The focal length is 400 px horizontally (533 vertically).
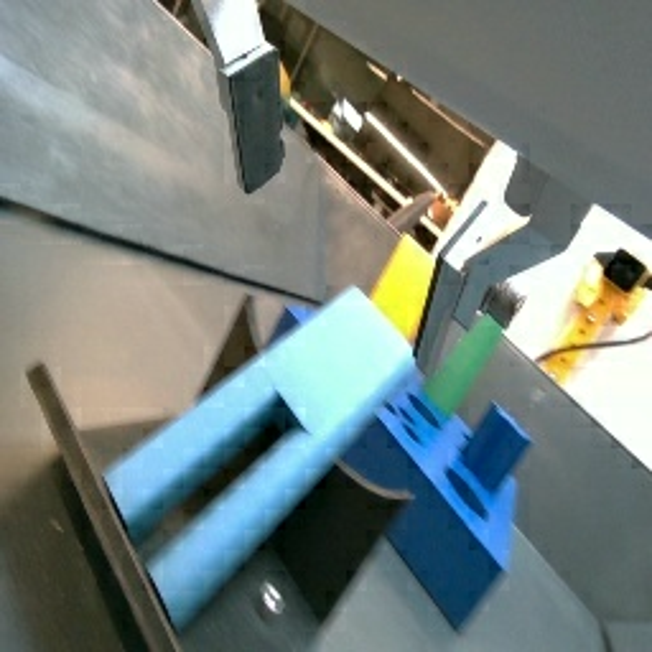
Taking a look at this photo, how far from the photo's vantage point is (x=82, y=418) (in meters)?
0.197

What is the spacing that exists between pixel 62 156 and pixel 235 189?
210 mm

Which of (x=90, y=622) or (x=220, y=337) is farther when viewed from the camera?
(x=220, y=337)

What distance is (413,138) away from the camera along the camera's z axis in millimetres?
3009

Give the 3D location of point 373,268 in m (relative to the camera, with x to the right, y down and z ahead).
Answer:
(0.090, -0.071, 0.655)

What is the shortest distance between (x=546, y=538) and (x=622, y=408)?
19.2 centimetres

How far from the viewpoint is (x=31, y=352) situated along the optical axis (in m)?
0.205

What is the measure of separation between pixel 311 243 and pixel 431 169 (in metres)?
2.559

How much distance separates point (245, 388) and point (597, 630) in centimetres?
50.8

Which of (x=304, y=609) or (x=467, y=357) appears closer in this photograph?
(x=304, y=609)

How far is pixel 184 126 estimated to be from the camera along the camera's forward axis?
0.428 meters

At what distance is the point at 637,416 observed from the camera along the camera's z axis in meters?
0.555

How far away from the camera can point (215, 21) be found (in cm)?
13.4

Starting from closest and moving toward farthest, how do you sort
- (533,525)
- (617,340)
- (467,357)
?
(467,357)
(533,525)
(617,340)

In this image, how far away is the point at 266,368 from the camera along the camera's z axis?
19.4 centimetres

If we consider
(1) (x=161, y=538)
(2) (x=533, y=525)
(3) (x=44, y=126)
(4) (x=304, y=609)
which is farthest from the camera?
(2) (x=533, y=525)

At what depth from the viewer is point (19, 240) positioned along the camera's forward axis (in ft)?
0.860

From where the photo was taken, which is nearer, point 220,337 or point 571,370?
point 220,337

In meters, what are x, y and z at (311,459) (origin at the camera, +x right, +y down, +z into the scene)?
(-0.003, 0.044, 0.176)

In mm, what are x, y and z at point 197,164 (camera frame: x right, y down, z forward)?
(-134, -134, 438)

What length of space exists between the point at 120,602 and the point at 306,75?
356.5 cm

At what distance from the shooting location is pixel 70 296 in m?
0.256

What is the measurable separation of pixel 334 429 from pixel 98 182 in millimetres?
274
